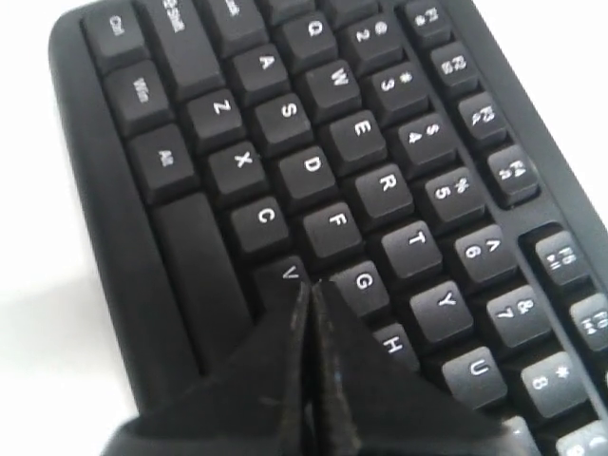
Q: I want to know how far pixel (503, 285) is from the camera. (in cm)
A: Pixel (503, 285) sits about 13.6cm away.
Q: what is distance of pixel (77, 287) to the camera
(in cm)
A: 15.3cm or so.
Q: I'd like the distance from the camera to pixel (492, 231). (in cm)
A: The depth is 13.8cm.
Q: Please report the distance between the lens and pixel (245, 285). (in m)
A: Pixel (245, 285) sits about 0.136m away.
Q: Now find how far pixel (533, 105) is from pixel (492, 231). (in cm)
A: 4.6cm or so.
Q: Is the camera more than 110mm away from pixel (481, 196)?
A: yep
